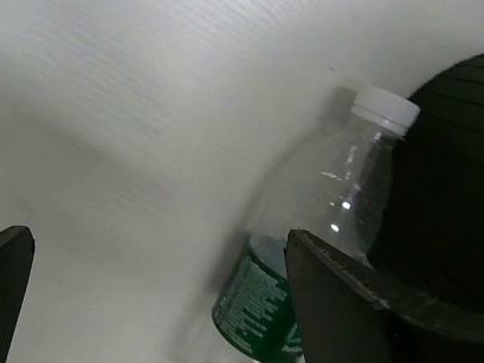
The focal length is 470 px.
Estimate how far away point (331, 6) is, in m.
0.26
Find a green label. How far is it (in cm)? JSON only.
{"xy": [255, 315], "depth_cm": 26.8}
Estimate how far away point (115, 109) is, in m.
0.26
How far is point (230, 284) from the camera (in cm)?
28.8
